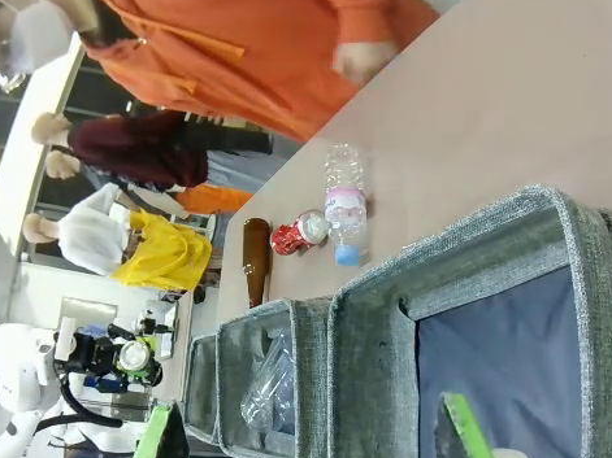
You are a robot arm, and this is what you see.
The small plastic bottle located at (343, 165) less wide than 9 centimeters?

yes

